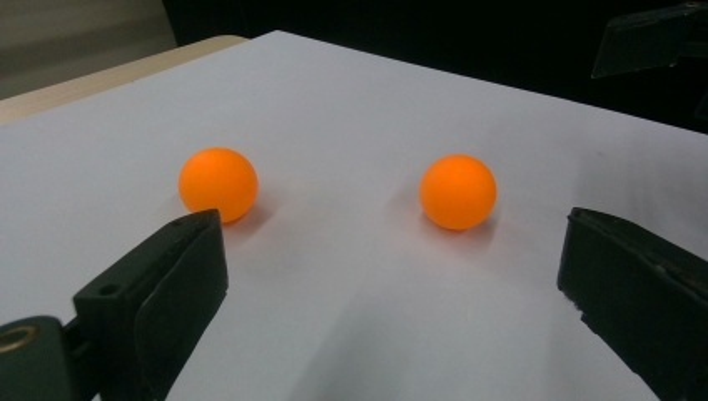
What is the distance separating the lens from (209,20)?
3.884 ft

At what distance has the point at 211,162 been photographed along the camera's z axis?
0.180m

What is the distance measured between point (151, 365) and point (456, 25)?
2.694 feet

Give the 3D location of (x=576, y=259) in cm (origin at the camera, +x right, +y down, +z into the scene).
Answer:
(4.9, 1.3, 7.9)

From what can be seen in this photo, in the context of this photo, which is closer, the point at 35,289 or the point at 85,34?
the point at 35,289

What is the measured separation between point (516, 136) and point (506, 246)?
0.124 metres

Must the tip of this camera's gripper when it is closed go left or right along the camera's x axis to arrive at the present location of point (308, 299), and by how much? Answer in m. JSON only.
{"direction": "left", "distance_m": 0.031}

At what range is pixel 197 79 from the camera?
343 millimetres

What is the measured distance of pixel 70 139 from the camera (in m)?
0.259

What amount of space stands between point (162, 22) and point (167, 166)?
152.0cm

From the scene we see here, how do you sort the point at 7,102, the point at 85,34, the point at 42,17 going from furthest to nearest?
the point at 85,34
the point at 42,17
the point at 7,102

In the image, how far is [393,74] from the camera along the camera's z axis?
0.369 meters

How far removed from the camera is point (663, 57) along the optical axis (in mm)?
161

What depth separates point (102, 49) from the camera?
1.287 metres

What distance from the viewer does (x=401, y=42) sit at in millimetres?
849

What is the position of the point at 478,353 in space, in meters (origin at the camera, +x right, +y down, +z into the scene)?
(0.051, 0.063, 0.150)

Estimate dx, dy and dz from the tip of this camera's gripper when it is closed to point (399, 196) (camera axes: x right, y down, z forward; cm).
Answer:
(1.8, -1.0, 11.1)

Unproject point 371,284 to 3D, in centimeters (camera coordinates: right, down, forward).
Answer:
(0.8, 4.0, 17.3)

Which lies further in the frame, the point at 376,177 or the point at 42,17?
the point at 42,17

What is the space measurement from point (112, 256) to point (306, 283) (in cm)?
10.0

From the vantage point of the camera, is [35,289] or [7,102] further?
[7,102]

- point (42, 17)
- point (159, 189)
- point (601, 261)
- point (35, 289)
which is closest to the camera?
point (601, 261)

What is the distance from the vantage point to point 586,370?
0.478 feet

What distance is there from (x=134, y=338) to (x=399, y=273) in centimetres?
13.6

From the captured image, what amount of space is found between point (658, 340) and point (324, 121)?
0.259 m

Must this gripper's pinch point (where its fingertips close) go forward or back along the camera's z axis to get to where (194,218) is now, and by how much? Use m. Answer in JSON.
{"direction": "back", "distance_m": 0.032}

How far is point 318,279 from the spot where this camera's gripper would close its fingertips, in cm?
7.4
